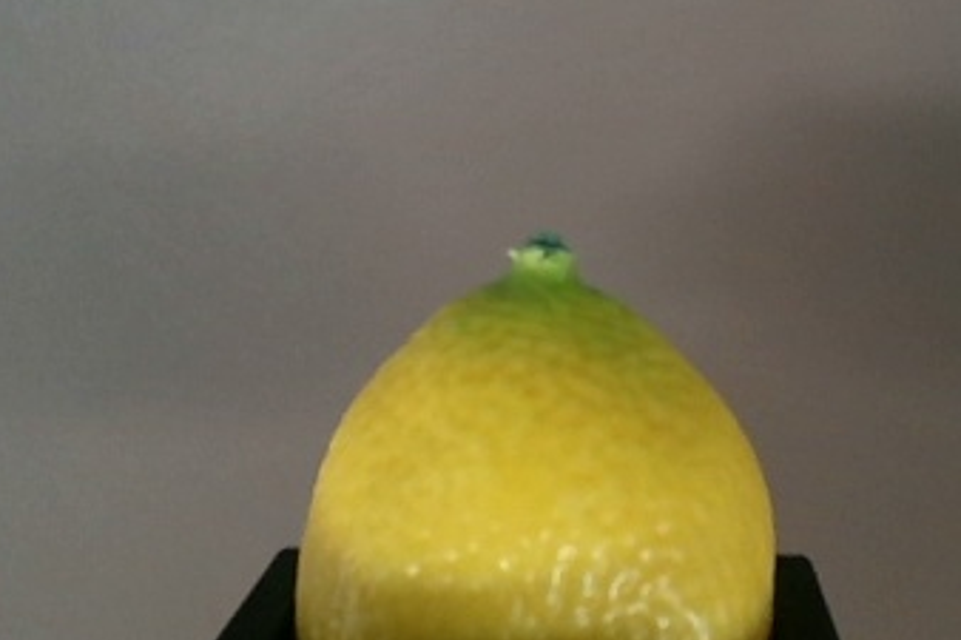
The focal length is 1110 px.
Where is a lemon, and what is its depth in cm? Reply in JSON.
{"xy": [535, 556], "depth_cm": 11.6}
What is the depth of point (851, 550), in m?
0.349
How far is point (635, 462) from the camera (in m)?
0.123
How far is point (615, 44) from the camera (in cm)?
31.3
